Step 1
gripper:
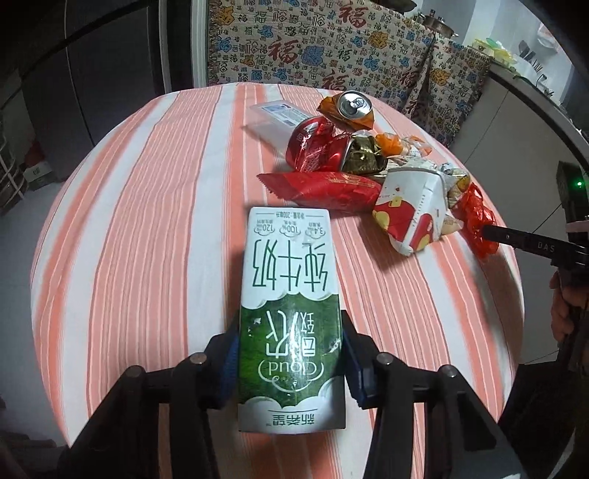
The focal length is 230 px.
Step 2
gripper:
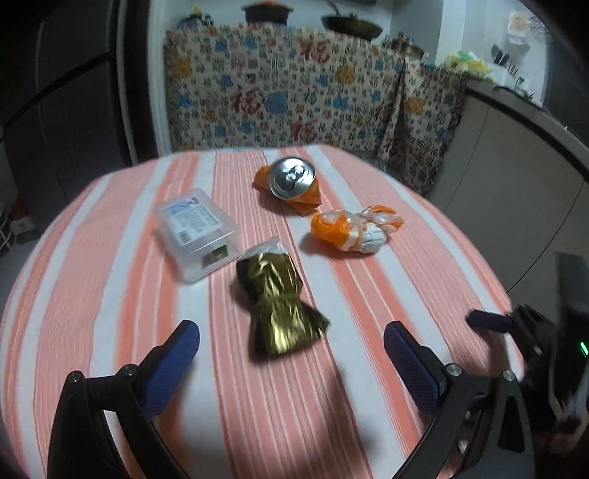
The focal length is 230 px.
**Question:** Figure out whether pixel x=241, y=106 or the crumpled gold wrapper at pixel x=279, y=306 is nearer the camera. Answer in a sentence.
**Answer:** That would be the crumpled gold wrapper at pixel x=279, y=306.

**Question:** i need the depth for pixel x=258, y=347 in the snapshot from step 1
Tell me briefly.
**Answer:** 3.4 in, roughly.

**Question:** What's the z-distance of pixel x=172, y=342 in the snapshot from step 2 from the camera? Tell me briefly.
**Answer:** Close to 3.4 in.

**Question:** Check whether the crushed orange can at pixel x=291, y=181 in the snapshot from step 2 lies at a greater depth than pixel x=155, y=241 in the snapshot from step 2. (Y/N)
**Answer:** Y

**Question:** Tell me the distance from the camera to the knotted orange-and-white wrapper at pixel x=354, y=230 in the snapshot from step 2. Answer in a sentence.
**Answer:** The knotted orange-and-white wrapper at pixel x=354, y=230 in the snapshot from step 2 sits about 7.9 in away.

